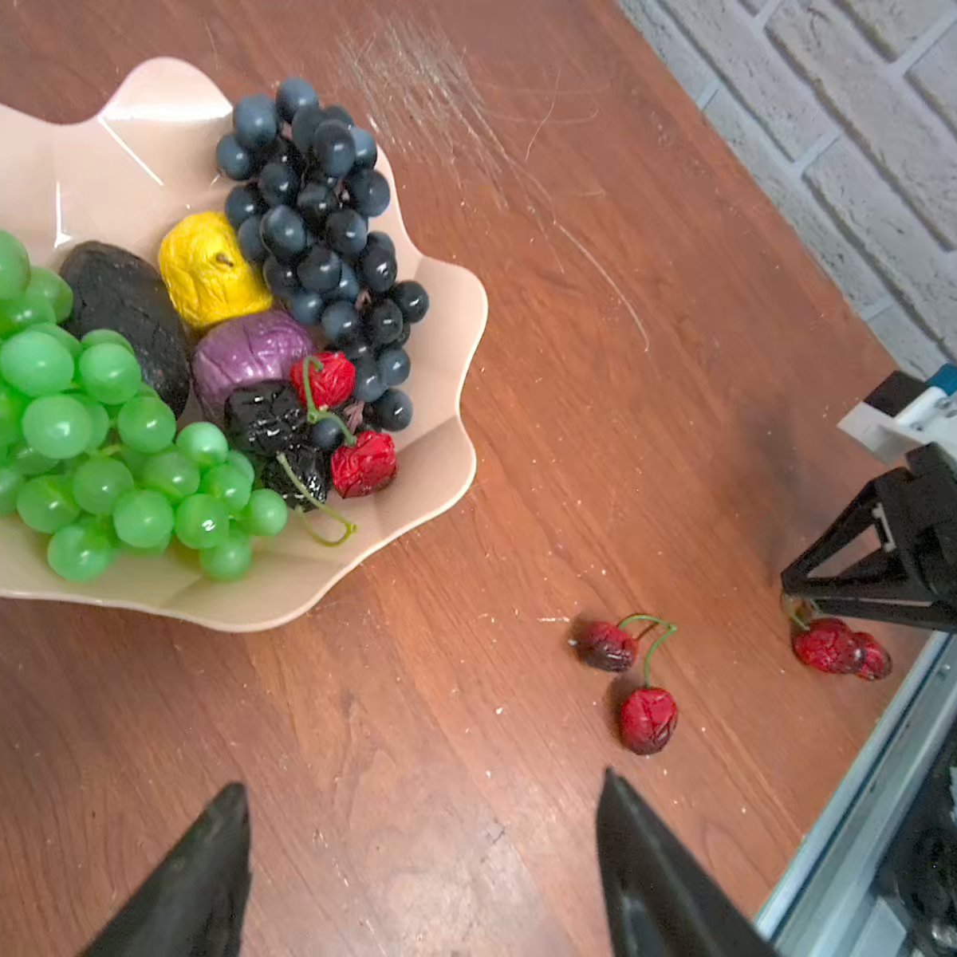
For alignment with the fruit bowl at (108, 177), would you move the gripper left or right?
left

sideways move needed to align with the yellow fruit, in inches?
left: 3.7

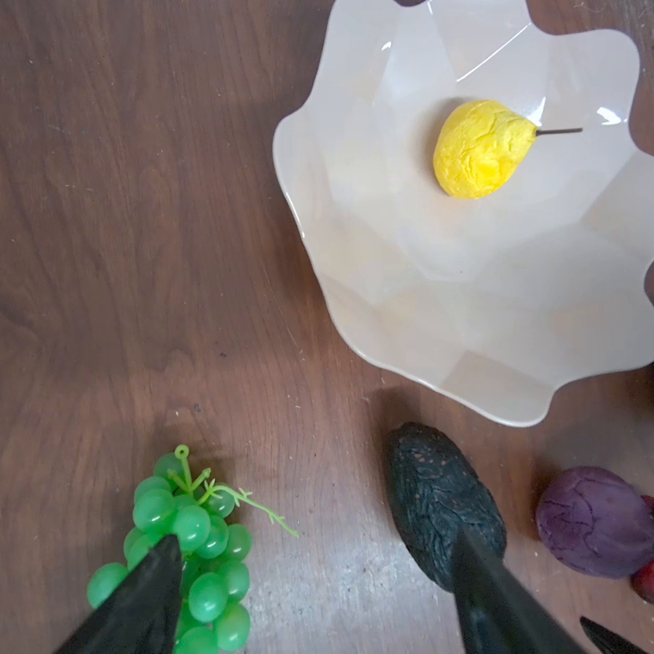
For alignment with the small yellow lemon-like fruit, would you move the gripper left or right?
right

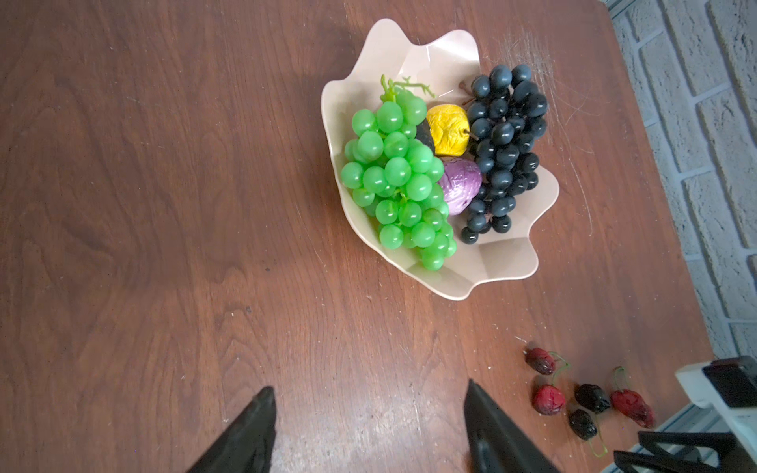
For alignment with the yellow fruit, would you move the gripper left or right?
right

